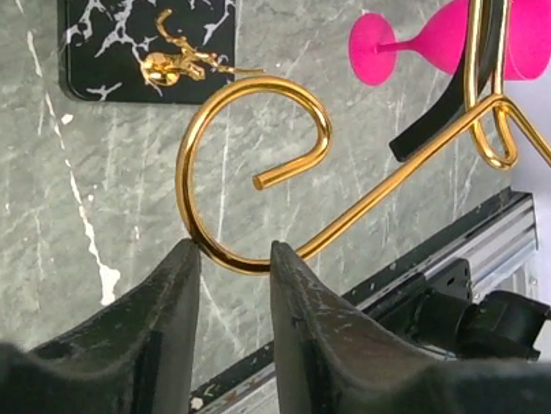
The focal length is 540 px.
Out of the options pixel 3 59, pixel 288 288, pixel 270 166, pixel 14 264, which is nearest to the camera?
pixel 288 288

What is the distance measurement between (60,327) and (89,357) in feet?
1.141

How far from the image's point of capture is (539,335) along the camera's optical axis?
1.780 ft

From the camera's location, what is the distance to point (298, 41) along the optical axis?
1.628 ft

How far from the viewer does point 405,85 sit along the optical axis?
0.606 m

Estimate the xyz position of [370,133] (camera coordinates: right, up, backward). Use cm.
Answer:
(10.1, 7.9, -57.7)

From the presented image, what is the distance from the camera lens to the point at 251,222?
488 mm

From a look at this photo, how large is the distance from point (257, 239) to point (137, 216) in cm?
12.3

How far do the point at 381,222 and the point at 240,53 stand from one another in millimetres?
257

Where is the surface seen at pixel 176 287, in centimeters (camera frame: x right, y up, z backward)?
(-2.0, -1.6, -10.8)

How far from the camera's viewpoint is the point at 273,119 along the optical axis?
49.0cm

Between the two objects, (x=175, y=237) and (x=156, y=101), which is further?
(x=175, y=237)

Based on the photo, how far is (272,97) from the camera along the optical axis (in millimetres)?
485

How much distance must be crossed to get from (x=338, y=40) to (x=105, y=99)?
0.857 ft

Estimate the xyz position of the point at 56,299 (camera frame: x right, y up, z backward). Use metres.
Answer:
(-0.159, -0.068, -0.382)

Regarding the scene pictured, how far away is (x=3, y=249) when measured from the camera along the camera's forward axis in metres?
0.353

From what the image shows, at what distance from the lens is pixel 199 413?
1.623 ft

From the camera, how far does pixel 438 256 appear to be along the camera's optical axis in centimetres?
69.5

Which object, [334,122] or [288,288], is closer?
[288,288]

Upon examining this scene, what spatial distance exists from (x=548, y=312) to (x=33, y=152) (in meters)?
0.497

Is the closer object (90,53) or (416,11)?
(90,53)

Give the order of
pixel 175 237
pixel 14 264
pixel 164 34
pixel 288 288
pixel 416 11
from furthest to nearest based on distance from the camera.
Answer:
pixel 416 11
pixel 175 237
pixel 164 34
pixel 14 264
pixel 288 288

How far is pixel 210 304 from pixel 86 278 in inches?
4.64
